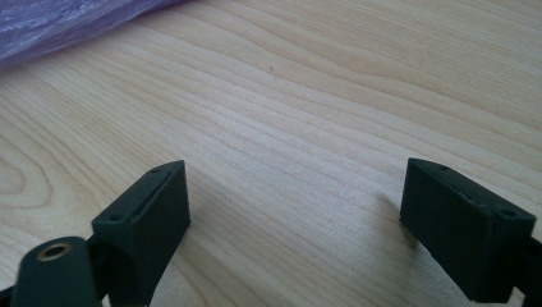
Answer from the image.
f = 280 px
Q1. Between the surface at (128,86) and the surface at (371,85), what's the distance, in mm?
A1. 115mm.

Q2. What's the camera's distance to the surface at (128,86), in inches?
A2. 5.2in.

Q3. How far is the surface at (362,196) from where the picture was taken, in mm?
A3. 103mm.

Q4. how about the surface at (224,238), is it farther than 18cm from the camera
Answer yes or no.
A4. No.

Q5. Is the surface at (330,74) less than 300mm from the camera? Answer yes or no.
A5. Yes.

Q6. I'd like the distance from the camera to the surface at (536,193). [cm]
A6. 10.2cm.

